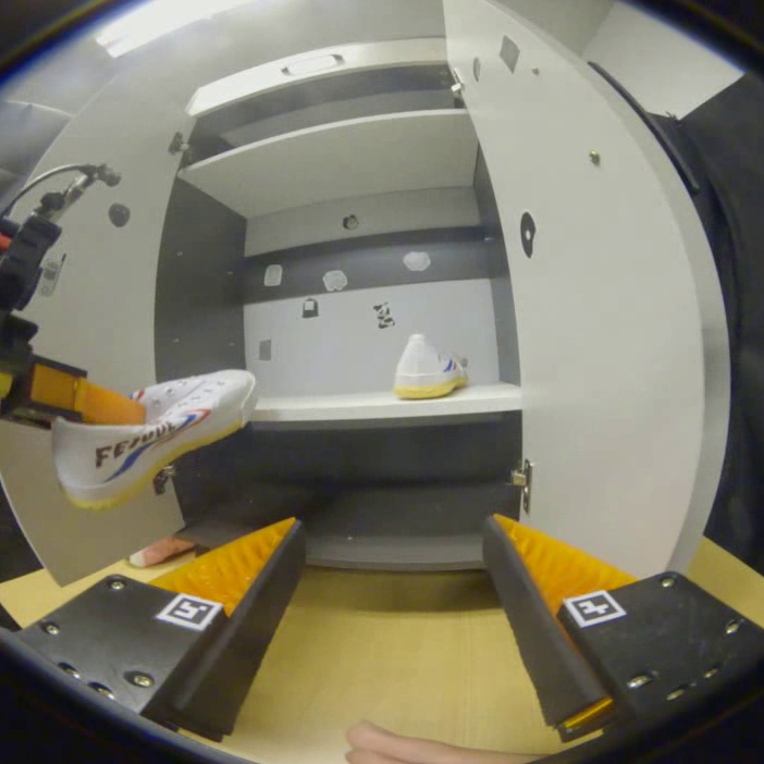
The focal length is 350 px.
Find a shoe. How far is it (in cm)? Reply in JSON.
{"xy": [432, 373], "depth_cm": 37.3}
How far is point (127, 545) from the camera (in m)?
0.299
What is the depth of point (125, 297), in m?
0.345
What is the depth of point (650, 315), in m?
0.112
